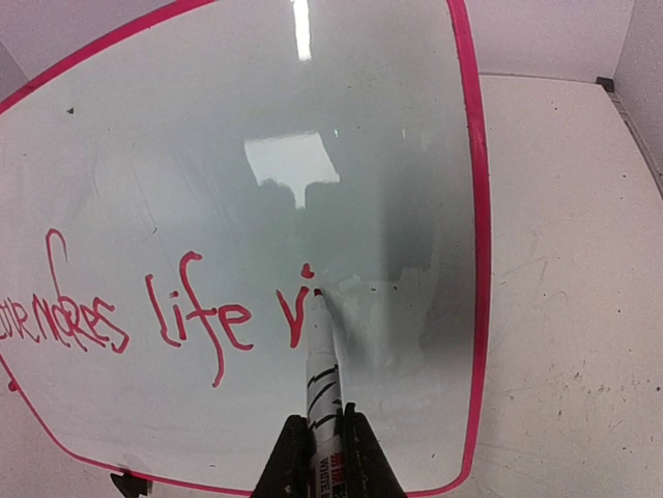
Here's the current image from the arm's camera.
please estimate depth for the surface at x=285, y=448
0.07 metres

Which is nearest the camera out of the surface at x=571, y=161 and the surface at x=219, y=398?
the surface at x=219, y=398

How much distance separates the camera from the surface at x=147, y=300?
0.15 metres

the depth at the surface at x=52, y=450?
0.27 metres

